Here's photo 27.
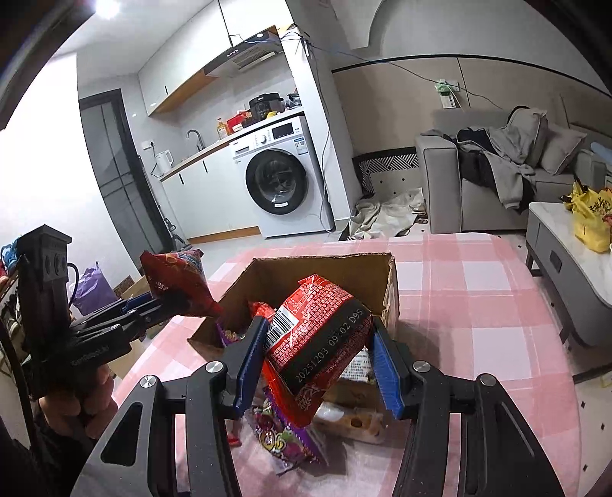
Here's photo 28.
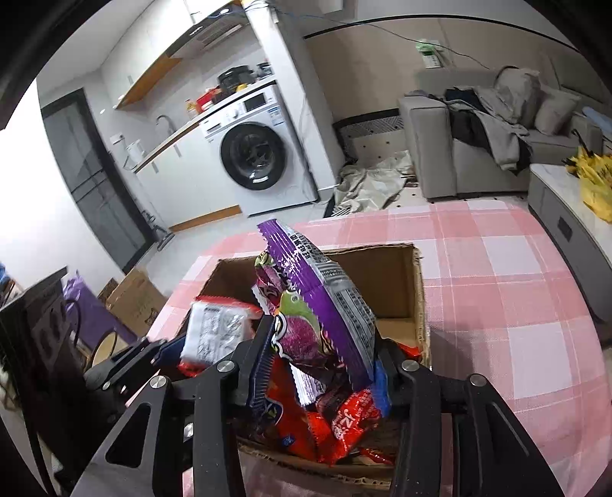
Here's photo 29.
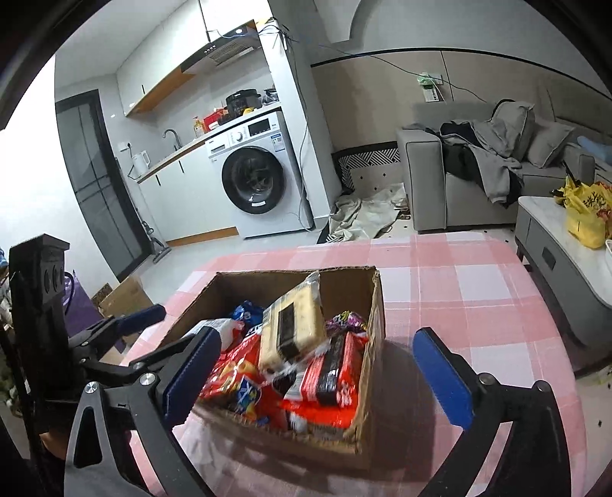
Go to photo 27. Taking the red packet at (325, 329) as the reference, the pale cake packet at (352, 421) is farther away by 0.05m.
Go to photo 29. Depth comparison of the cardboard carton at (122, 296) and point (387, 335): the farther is the cardboard carton at (122, 296).
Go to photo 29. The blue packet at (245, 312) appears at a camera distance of 0.28m.
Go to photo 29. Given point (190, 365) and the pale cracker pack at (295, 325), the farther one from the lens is the pale cracker pack at (295, 325).
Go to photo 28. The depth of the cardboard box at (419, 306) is 0.15m.
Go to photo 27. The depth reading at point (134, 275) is 1.53m.
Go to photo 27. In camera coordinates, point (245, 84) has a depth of 1.90m.
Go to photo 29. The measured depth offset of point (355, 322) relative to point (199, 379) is 0.14m.
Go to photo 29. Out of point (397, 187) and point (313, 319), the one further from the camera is point (397, 187).
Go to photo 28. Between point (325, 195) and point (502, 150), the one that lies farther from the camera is point (325, 195).
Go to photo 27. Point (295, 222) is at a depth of 2.03m.
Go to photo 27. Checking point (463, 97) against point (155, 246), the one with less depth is point (463, 97).
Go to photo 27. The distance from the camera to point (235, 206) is 2.25m.
